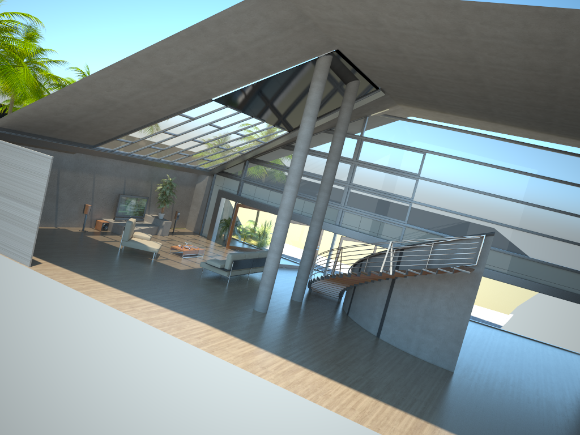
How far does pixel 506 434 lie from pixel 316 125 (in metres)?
11.9

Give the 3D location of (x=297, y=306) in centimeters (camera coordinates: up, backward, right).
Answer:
(-265, -1491, 21)

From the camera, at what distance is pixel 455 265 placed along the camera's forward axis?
1258cm

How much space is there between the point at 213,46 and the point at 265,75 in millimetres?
2350

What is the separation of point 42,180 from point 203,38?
17.1ft

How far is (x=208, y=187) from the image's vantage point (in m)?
22.9

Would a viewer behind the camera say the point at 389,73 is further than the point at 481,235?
Yes

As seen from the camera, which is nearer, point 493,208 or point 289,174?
point 289,174

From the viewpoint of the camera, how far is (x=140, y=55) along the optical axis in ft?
36.2

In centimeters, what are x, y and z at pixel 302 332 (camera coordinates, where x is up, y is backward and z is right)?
(-289, -1265, 32)

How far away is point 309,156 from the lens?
19930 mm

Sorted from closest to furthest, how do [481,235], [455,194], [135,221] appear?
1. [481,235]
2. [135,221]
3. [455,194]

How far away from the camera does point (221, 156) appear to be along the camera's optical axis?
2016cm

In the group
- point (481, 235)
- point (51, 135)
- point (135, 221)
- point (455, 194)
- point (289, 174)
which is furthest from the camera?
point (455, 194)

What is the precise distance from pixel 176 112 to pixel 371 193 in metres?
7.82

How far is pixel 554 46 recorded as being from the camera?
8.87 m

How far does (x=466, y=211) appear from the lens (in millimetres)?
17542

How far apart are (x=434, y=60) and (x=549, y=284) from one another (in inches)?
374

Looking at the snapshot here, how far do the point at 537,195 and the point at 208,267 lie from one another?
1117cm

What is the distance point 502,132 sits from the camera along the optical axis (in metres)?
18.4

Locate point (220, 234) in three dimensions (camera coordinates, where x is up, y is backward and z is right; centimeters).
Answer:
(-75, -2269, -316)

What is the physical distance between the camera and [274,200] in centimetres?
2065

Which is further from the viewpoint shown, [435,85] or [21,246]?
[435,85]
